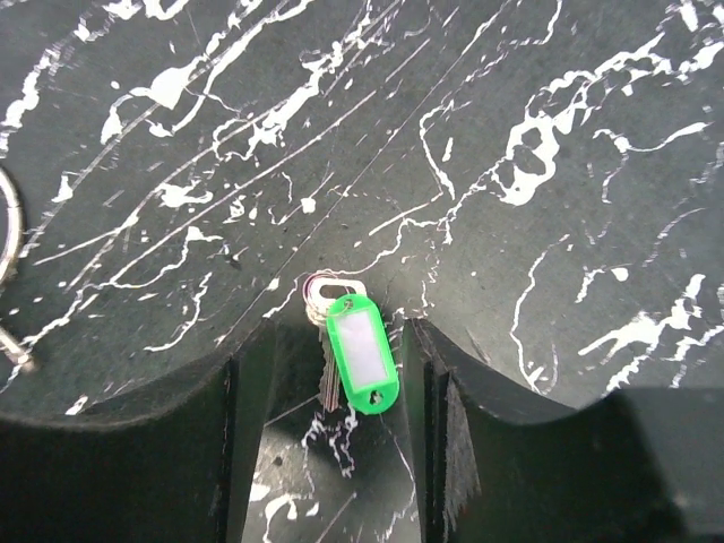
1. At what distance from the camera does the green key at (362, 353) appear?
17.7 centimeters
2. Measure how far the spot at (281, 31) and the green key at (362, 353) are from each other.
14.4 centimeters
3. What's the distance from my viewpoint to the spot at (102, 204)?
18.5 centimeters
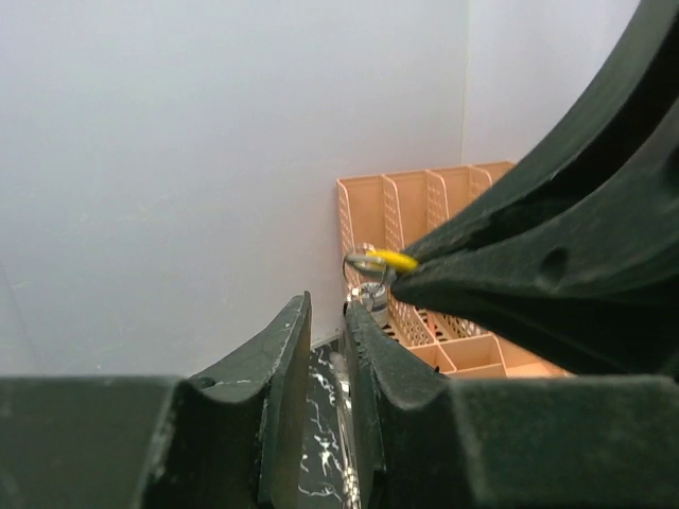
4. At what distance from the camera does the spot at (302, 74) appear?
63.7 centimeters
5. Measure how far the spot at (450, 306) and the key at (396, 259) are from each other.
2.4 centimeters
6. What's the distance from my viewpoint to the key at (396, 259)?
14.1 centimeters
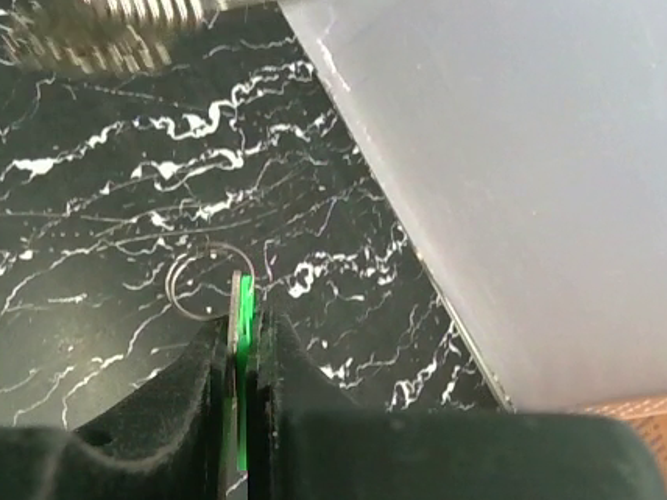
7. At what distance from the camera does the spot at (323, 133) appear?
65.9 centimeters
8. Measure how far the spot at (323, 133) and the spot at (72, 100) are from each other.
27.7 centimeters
9. What's the distance from my viewpoint to the spot at (66, 122)?
44.6 centimeters
